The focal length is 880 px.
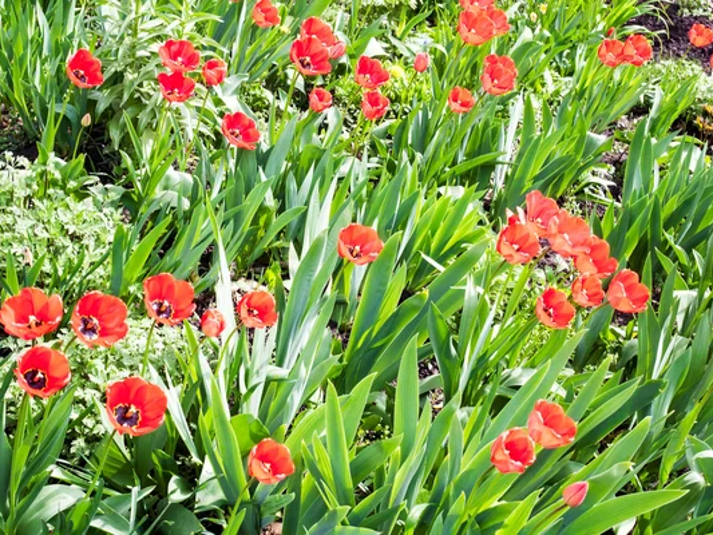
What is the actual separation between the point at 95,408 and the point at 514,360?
3.54 feet

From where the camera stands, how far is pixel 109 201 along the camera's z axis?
8.51ft

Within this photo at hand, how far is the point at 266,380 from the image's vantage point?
1988 mm

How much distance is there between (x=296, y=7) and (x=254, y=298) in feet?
7.40

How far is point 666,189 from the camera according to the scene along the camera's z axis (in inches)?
119

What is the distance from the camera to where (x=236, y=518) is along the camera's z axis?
1.59m

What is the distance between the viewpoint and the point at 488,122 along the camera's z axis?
3.13 metres

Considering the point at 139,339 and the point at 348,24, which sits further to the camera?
the point at 348,24

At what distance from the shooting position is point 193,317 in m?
2.56

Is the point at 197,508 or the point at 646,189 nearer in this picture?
the point at 197,508

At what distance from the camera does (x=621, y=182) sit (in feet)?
12.5

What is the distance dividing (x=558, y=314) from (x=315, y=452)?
63 centimetres

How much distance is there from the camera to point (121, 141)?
118 inches

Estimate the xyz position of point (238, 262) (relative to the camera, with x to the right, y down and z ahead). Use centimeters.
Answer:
(-36, -1, 267)

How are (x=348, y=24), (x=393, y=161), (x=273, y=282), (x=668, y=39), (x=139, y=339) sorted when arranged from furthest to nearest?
(x=668, y=39) → (x=348, y=24) → (x=393, y=161) → (x=273, y=282) → (x=139, y=339)

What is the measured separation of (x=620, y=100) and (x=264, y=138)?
5.39ft

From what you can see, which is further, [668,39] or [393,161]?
[668,39]

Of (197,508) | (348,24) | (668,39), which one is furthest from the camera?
(668,39)

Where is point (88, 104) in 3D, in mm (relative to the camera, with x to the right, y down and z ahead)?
(-912, -554, 3003)

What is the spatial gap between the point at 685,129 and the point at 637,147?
1301 millimetres

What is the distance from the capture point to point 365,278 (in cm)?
243

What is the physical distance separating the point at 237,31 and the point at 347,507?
220cm

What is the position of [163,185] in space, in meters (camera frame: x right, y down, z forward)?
(-0.58, -0.25, 2.67)
